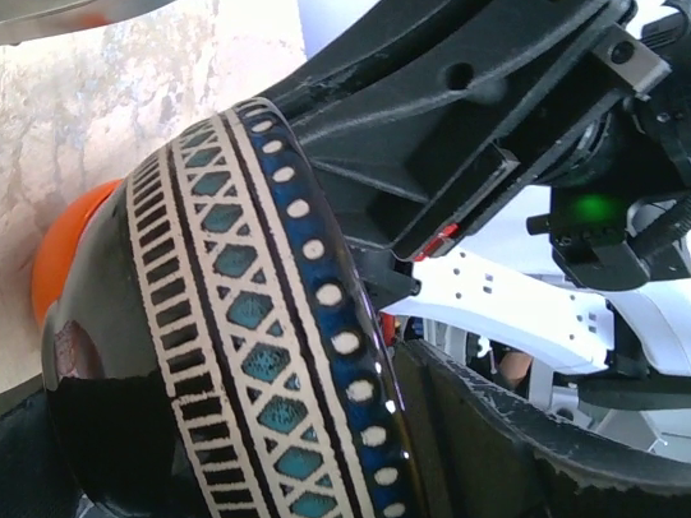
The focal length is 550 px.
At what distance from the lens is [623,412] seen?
1.743 ft

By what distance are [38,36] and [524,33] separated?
0.15 m

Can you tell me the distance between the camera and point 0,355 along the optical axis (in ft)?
0.84

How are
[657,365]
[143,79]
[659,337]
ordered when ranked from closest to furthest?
[143,79] → [659,337] → [657,365]

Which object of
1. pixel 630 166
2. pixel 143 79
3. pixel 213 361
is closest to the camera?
pixel 213 361

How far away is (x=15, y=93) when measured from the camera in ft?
0.84

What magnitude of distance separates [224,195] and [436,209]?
0.356 feet

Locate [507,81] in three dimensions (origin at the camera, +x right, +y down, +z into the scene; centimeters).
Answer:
(4.6, -5.1, 16.1)

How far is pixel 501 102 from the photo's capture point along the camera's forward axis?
0.16 m

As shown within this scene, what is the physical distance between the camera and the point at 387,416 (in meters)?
0.08

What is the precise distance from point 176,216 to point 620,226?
229 millimetres

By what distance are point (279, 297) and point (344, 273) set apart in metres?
0.01

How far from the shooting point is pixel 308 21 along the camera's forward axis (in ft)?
2.02

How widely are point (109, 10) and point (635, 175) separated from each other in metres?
0.23

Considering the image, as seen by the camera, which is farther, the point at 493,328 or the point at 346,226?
the point at 493,328

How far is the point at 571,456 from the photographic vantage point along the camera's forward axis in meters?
0.08

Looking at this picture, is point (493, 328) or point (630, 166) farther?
point (493, 328)

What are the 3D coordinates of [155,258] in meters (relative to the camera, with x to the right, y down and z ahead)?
(-0.031, 0.000, 0.087)

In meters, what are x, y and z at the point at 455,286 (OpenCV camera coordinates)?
(0.081, 0.021, 0.424)

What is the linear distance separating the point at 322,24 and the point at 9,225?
1.502ft

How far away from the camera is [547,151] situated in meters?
0.18

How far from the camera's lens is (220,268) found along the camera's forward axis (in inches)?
3.27
